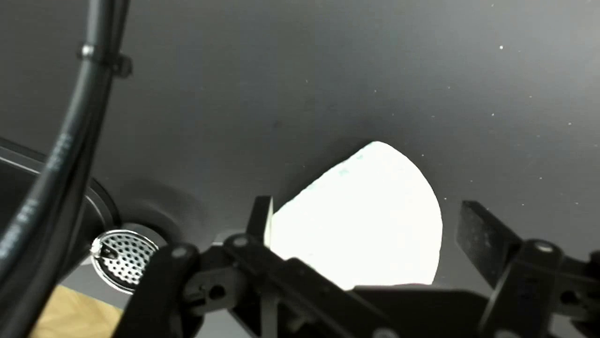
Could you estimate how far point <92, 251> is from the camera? Roughly 15.4 inches.
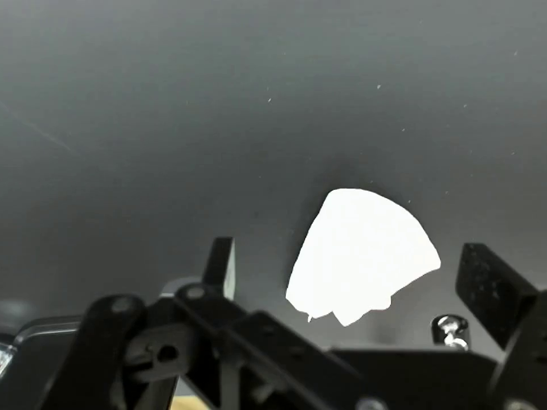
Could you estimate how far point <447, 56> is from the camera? Roughly 17.7 inches.
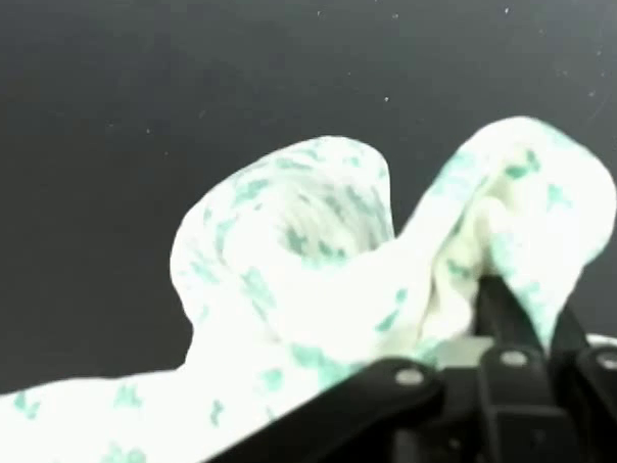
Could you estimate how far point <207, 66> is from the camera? Roughly 14.9 inches.
